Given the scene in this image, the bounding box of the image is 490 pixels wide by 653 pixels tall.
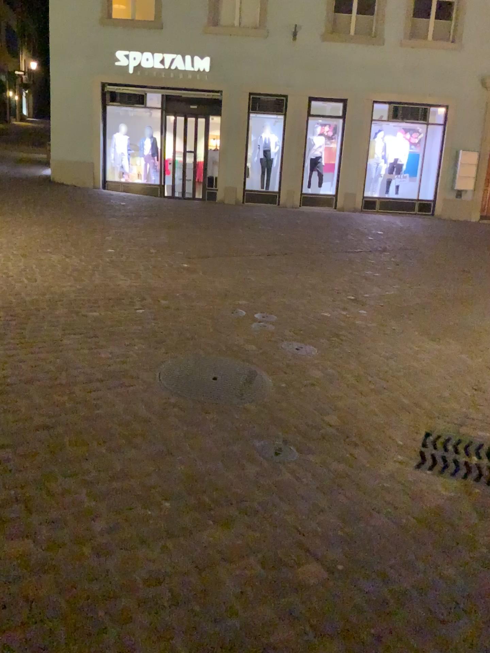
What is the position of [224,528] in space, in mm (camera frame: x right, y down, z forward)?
(-73, 782, 2025)

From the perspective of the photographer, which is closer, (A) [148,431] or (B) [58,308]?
(A) [148,431]

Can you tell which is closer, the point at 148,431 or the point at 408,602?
the point at 408,602

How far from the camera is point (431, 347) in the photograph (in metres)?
4.34

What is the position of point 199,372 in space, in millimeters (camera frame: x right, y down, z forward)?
(-284, 336, 3418)

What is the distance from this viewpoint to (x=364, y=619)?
1.66 m

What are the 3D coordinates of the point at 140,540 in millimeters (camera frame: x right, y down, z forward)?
(-365, 780, 1905)

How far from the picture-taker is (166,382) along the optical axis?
10.5ft

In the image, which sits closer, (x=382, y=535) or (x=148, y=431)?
(x=382, y=535)

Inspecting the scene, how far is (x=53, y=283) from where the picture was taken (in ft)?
16.0

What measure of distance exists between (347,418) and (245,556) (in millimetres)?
1344

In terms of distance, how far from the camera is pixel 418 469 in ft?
8.66

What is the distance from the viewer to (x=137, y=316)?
4.31 metres

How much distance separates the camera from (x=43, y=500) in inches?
80.9

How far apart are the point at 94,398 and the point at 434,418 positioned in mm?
1966

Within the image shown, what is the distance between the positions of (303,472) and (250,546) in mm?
601

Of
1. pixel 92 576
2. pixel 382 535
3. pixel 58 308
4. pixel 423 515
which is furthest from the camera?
pixel 58 308

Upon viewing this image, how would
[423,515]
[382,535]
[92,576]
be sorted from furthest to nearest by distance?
[423,515] > [382,535] > [92,576]

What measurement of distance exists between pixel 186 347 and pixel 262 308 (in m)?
1.25

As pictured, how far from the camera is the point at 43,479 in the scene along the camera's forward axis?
2.17 m

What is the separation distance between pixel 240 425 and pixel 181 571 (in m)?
1.10

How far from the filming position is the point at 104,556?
181cm

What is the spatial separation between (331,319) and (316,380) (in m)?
1.34
